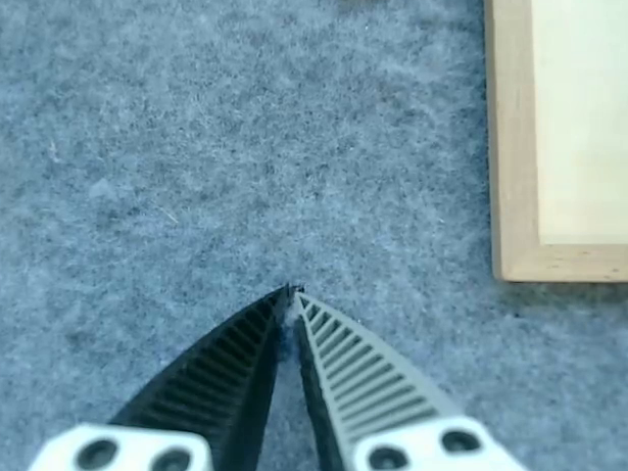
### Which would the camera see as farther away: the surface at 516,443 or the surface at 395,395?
The surface at 516,443, it's more distant.

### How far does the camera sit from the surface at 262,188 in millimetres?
It's 133 millimetres away.

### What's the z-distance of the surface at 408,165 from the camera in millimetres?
About 130 millimetres.

